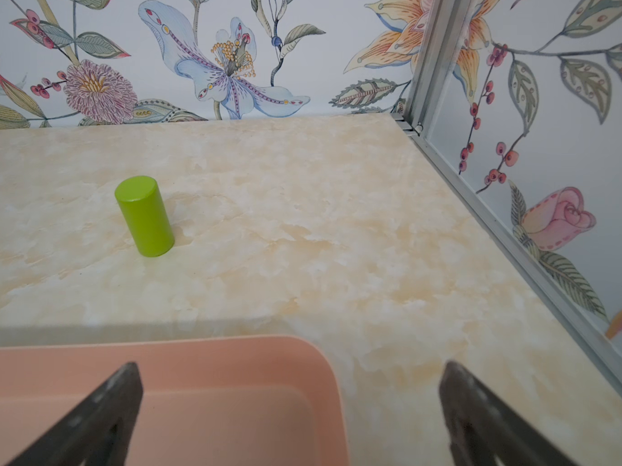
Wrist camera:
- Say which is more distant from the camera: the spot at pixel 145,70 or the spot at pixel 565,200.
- The spot at pixel 145,70.
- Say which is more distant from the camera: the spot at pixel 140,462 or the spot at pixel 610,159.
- The spot at pixel 610,159.
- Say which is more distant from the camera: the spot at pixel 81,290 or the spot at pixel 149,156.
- The spot at pixel 149,156.
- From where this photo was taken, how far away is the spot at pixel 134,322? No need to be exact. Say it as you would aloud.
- Twenty-one centimetres.
